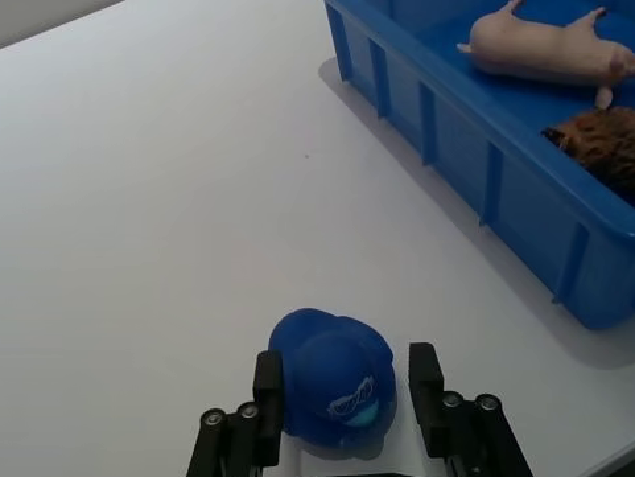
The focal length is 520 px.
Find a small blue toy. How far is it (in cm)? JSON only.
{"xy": [332, 377], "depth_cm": 15.5}
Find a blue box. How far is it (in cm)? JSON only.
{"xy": [494, 167], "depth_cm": 19.8}
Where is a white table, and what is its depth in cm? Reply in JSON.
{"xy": [93, 176], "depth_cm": 30.2}
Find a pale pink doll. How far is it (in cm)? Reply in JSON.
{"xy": [549, 41], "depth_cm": 26.2}
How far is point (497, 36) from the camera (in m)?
0.28
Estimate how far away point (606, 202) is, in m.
0.14
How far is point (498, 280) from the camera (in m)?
0.21
